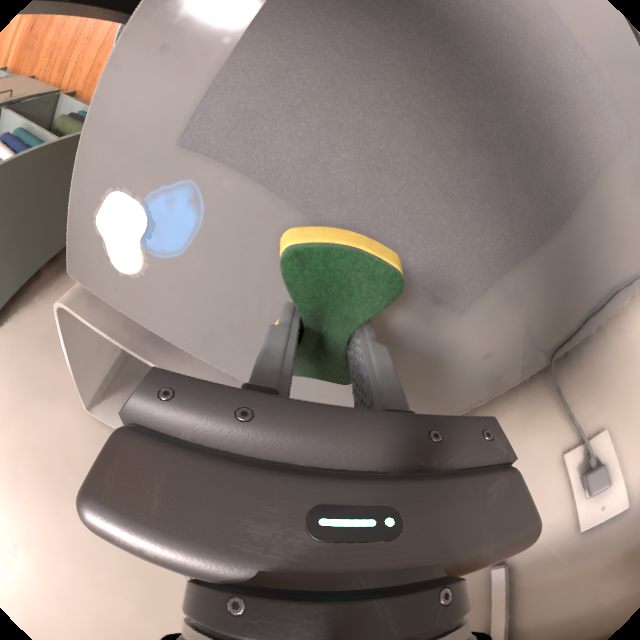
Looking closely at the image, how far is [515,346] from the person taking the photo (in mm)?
238

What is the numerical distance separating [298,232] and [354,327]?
0.056 metres

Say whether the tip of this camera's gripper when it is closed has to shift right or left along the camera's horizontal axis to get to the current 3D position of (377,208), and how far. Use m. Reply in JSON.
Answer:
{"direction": "right", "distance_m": 0.034}

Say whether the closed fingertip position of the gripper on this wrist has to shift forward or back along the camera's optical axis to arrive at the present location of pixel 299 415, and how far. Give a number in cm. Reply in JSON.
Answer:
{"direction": "back", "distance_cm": 9.2}

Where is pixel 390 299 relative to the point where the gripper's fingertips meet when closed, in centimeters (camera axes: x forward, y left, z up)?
(-3.2, -3.1, 1.2)

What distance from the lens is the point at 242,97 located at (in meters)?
0.108

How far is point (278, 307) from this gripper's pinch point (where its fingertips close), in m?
0.078

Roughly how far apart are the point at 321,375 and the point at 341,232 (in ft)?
0.311

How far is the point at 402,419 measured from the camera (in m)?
0.065

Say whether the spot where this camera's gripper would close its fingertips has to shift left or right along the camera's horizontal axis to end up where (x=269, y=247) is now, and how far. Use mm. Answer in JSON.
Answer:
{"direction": "left", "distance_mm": 40}

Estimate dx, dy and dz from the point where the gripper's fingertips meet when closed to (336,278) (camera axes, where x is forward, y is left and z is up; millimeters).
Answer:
(-32, -5, 21)

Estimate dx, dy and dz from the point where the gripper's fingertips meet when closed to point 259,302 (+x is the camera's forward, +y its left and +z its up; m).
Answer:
(0.064, 0.055, 0.017)

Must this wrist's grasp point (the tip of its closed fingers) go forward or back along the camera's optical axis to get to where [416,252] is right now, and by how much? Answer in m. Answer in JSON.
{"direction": "forward", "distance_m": 0.022}

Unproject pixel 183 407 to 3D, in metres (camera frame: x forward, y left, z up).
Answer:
(0.053, 0.032, -0.021)

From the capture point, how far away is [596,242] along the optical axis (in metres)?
0.138

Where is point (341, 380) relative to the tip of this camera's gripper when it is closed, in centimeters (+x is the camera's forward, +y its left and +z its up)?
(1.8, -1.1, -3.9)

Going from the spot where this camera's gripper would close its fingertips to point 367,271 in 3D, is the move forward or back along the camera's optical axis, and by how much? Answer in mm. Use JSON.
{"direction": "back", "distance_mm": 37}

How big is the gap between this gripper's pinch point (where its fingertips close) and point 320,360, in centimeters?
2.6

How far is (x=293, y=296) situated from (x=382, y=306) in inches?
1.69

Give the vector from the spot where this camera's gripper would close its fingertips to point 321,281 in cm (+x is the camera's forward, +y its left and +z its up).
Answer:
(-3.2, 0.2, 2.0)
